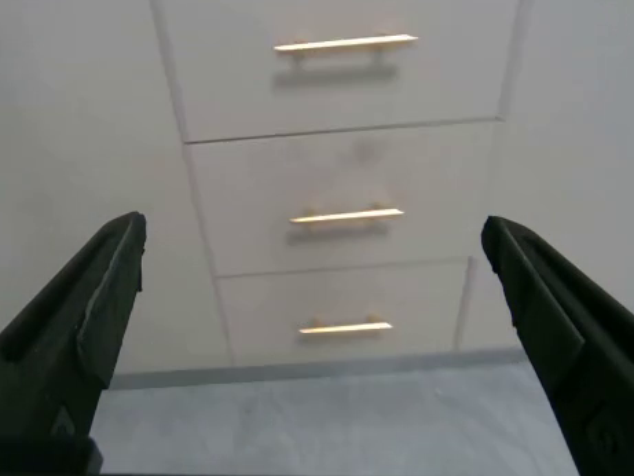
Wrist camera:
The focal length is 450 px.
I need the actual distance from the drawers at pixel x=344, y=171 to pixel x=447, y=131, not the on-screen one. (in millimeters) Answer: About 150 millimeters.
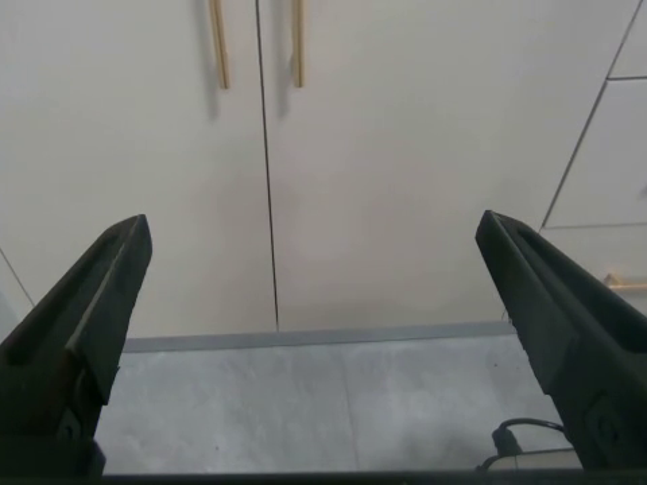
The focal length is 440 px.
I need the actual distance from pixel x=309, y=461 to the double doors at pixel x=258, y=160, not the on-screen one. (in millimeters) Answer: About 496 millimeters.
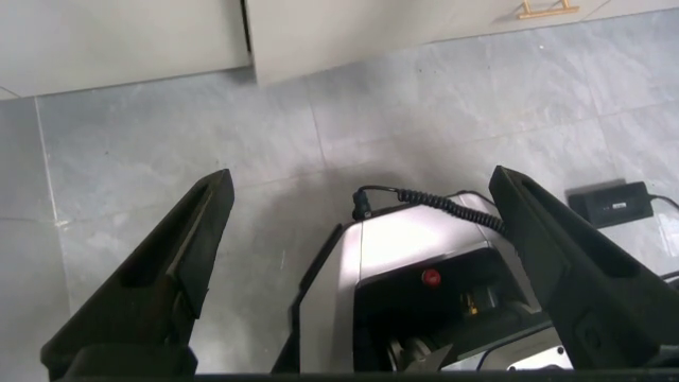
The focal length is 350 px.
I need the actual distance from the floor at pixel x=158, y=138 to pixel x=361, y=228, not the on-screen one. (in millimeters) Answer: About 491 millimeters.
